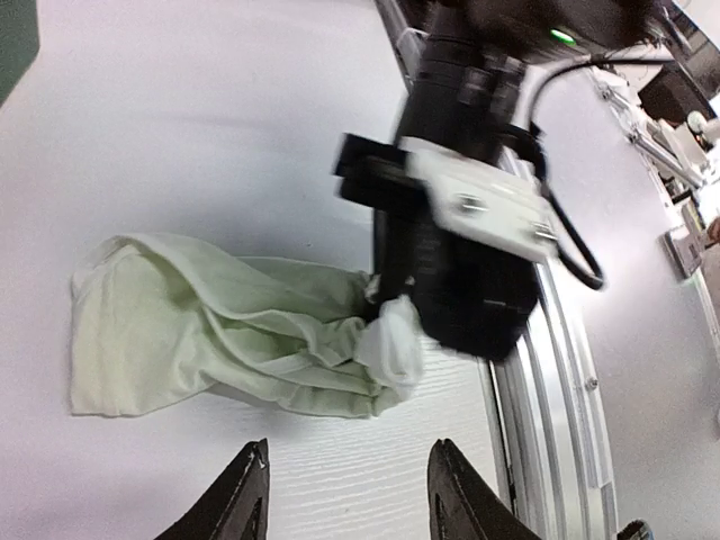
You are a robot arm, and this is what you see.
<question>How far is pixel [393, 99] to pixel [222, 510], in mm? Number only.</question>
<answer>345</answer>
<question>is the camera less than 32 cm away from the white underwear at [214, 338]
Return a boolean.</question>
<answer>True</answer>
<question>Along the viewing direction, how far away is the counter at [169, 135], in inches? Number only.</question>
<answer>9</answer>
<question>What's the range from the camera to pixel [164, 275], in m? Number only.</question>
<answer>0.19</answer>
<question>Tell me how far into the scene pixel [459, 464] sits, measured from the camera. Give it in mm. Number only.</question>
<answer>77</answer>
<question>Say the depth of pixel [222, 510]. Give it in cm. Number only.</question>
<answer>6</answer>
